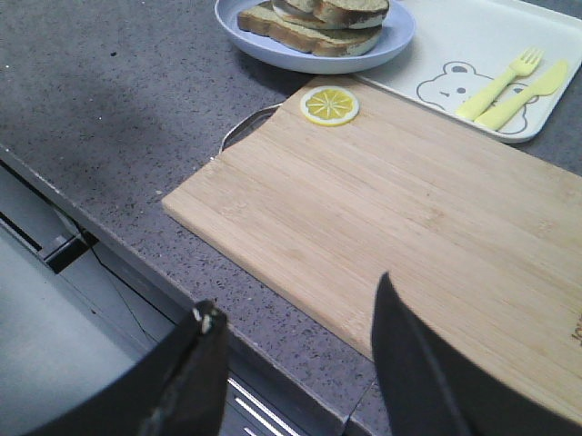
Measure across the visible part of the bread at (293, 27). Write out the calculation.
Real size ≈ 15.6 cm
Opposite edges: (237, 15), (373, 46)
Size in the image = √((373 - 237)² + (46 - 15)²) = 139 px
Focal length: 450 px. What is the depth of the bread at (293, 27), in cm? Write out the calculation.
Distance from the camera = focal length × real size / size in the image = 450 × 15.6 / 139 = 50.5 cm
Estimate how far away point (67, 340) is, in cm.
117.8
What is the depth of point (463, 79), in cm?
49.3
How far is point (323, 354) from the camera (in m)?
0.303
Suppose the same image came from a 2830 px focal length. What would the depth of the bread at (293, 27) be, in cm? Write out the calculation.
Distance from the camera = focal length × real size / size in the image = 2830 × 15.6 / 139 = 317.6 cm
